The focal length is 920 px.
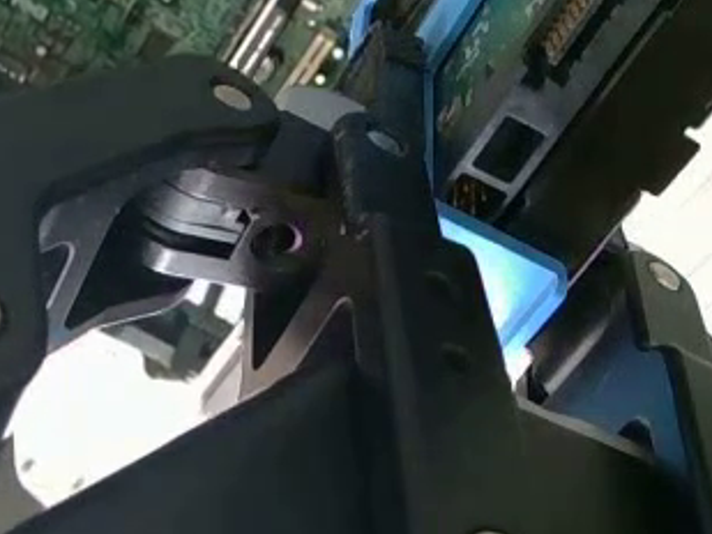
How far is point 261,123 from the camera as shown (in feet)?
0.354

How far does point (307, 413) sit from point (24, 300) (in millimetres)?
25

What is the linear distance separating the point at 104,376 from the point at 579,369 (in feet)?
1.885

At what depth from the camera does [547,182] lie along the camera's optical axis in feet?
0.406

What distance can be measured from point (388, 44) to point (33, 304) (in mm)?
91

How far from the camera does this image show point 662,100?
0.114m

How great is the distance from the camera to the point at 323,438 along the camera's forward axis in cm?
7.7

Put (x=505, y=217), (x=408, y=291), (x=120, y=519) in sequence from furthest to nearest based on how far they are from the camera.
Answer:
1. (x=505, y=217)
2. (x=408, y=291)
3. (x=120, y=519)

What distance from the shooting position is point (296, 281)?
0.351ft

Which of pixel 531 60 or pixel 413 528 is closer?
pixel 413 528

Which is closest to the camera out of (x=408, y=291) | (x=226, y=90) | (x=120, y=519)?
(x=120, y=519)

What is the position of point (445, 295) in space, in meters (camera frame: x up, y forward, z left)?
(-0.003, 0.089, -0.009)

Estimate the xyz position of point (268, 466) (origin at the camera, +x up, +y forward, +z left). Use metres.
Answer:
(-0.015, 0.074, 0.007)

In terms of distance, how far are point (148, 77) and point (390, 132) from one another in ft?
0.102

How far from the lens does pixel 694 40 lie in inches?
4.32

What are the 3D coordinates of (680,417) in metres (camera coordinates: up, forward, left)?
(-0.015, 0.093, -0.033)

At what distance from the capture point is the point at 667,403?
97 mm

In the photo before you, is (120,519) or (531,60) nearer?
(120,519)

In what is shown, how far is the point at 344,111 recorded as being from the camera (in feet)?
0.398

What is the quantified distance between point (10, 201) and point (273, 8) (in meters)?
0.327

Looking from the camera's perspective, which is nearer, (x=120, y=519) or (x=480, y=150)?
(x=120, y=519)

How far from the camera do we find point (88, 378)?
26.02 inches
